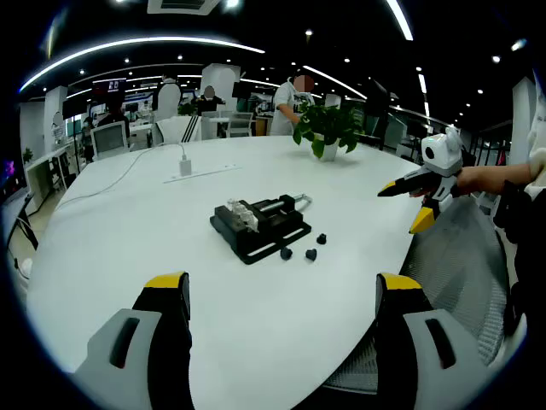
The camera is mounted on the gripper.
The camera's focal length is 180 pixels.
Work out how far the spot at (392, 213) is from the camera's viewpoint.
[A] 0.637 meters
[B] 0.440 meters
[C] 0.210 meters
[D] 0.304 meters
B
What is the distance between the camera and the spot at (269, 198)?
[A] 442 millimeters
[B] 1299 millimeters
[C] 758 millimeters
A
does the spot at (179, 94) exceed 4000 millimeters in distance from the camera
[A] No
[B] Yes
A
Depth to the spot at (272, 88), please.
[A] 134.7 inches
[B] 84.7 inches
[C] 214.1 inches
C
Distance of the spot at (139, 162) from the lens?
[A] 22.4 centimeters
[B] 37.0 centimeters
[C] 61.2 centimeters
C
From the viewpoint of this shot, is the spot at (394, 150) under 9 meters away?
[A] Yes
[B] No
A
